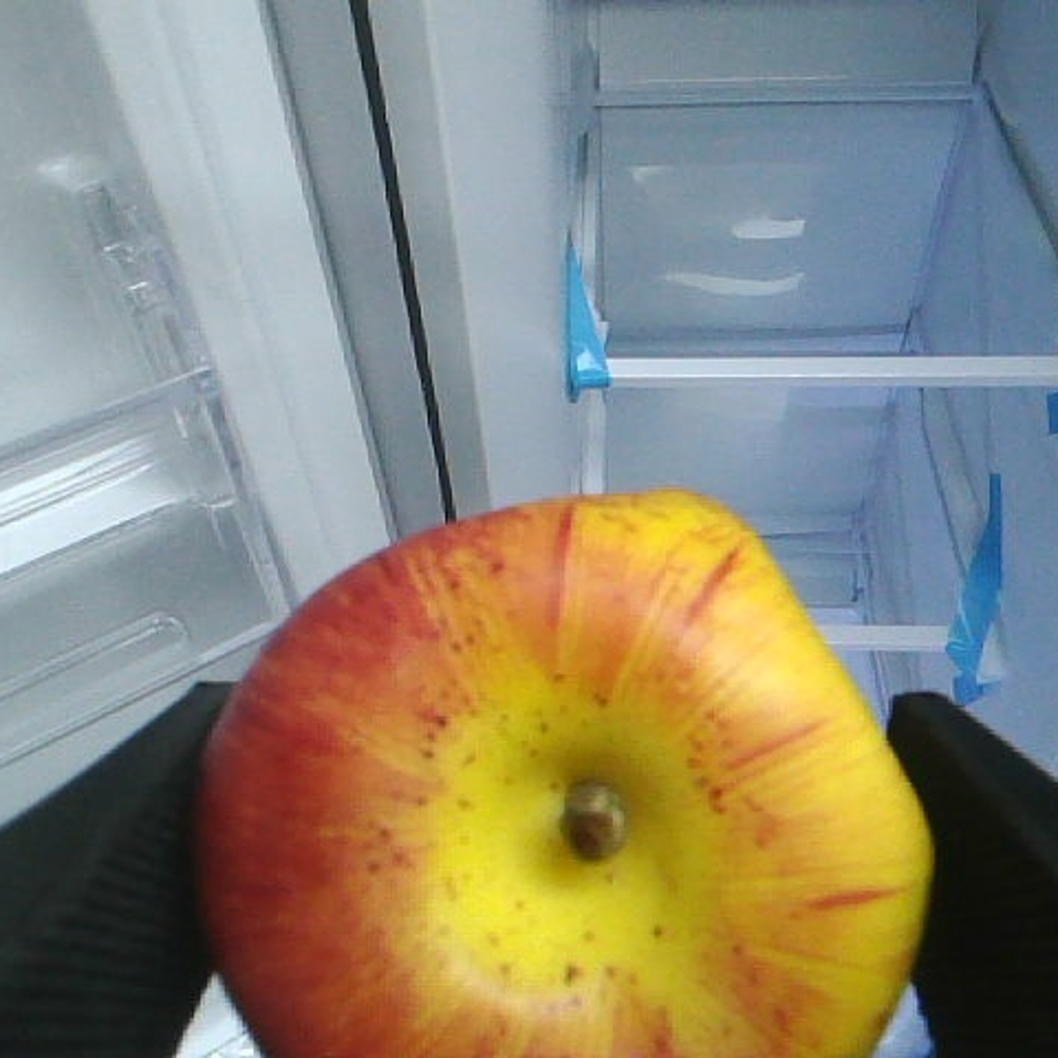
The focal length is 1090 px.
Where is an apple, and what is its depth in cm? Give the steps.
Position in the image: (565, 772)
Opposite edges: (203, 774), (902, 774)
Size in the image = 902 - 203 = 699 px
Actual size ≈ 6.0 cm
Distance from the camera = focal length · actual size / size in the image = 1090 · 6.0 / 699 = 9.4 cm
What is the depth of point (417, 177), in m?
0.343
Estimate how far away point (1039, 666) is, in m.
0.694
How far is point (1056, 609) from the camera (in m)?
0.664
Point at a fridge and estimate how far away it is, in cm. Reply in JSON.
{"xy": [757, 219], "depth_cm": 90.7}
